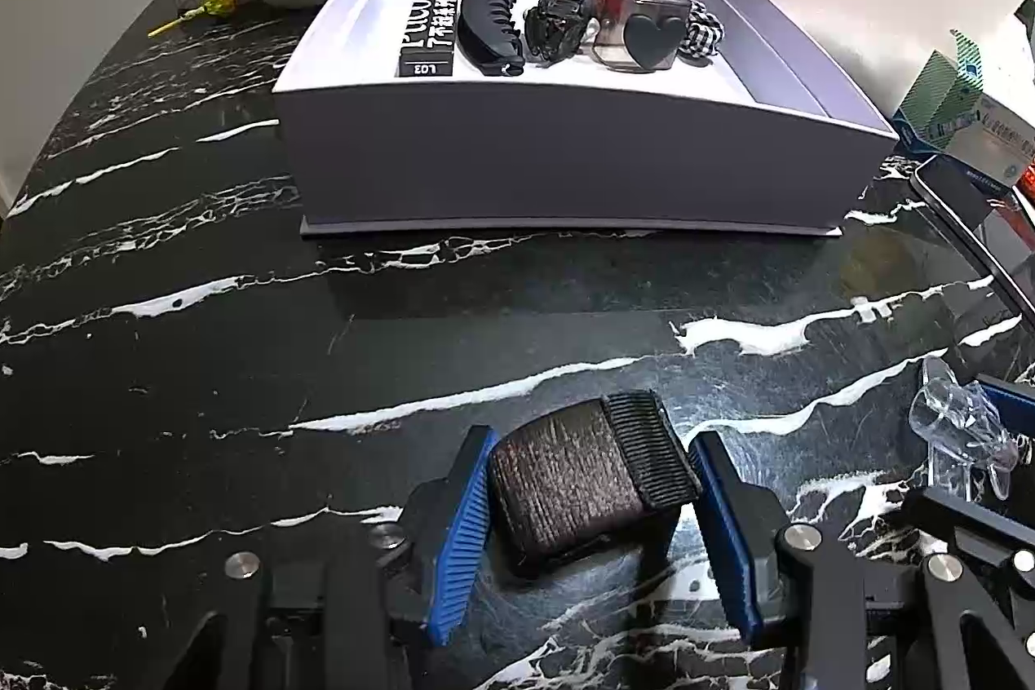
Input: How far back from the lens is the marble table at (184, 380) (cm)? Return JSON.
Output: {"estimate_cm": 11.7}
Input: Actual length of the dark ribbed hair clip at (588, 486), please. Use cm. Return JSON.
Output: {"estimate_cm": 3.9}
